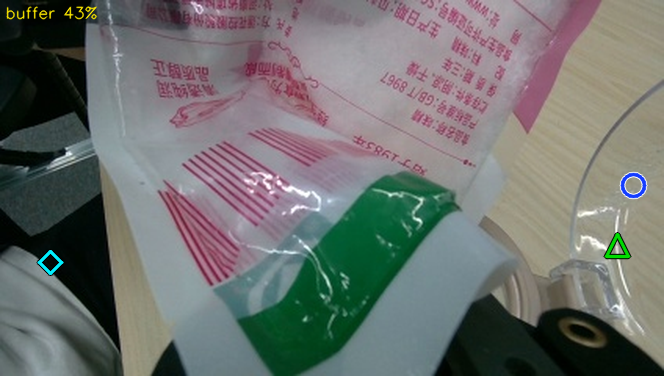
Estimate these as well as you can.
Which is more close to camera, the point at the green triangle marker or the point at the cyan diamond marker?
point at the green triangle marker

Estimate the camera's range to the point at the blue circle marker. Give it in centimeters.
23.3

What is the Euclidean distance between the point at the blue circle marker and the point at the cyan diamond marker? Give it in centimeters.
48.9

